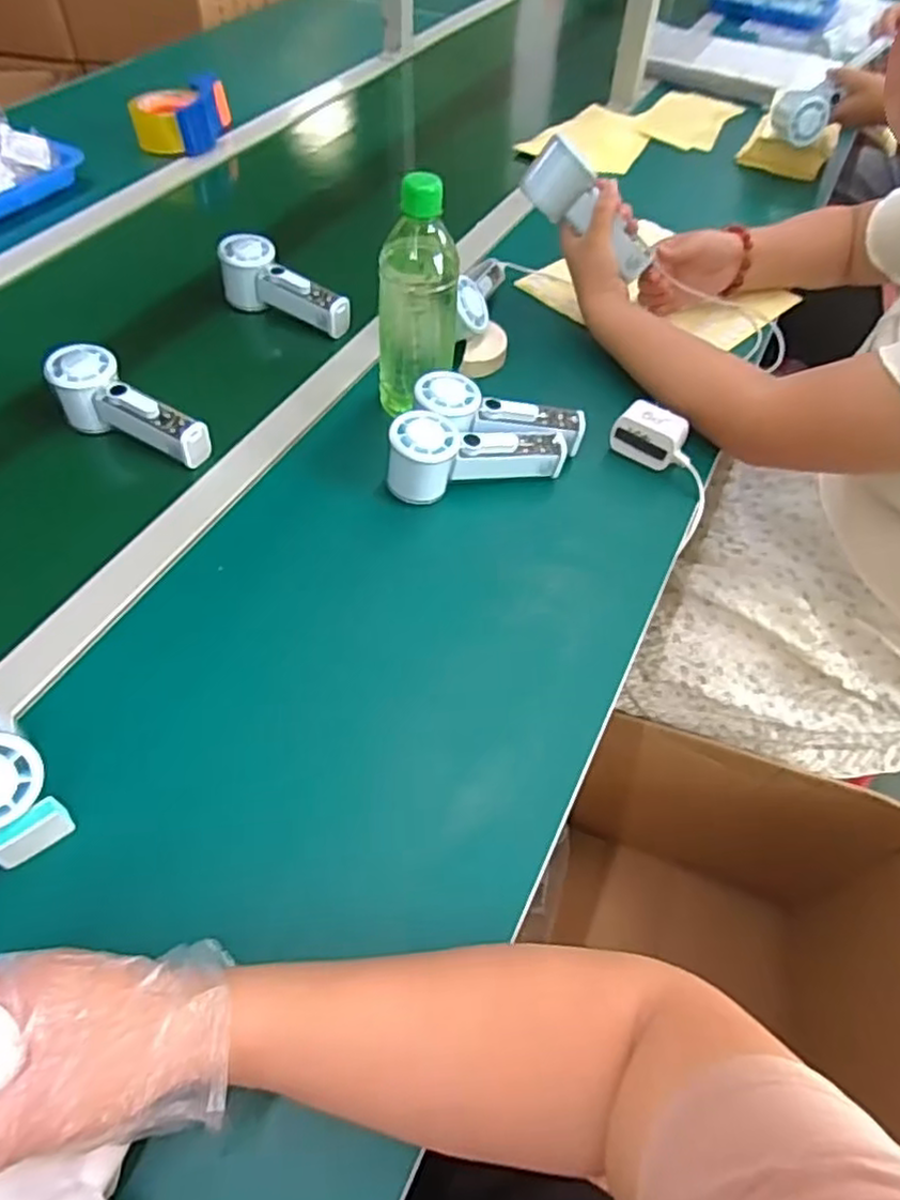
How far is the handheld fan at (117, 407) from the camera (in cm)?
61.7
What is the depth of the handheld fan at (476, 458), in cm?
60.2
